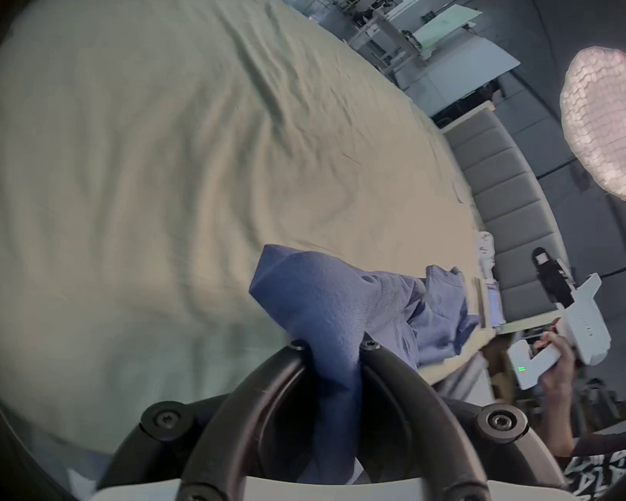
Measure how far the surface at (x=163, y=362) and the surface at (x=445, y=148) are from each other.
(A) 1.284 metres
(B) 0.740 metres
(A) 1.284 metres
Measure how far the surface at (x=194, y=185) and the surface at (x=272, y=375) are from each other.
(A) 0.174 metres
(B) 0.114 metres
(A) 0.174 metres
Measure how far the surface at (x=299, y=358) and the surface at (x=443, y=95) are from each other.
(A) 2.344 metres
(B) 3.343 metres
(B) 3.343 metres
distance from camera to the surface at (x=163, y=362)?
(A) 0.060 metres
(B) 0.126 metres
(B) 0.126 metres
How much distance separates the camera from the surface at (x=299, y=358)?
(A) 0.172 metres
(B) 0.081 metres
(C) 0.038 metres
(B) 0.081 metres
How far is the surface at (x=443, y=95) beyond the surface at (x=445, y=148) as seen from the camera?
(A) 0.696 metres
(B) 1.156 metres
(B) 1.156 metres
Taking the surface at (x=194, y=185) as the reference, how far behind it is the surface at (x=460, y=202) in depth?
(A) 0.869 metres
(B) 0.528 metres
(B) 0.528 metres
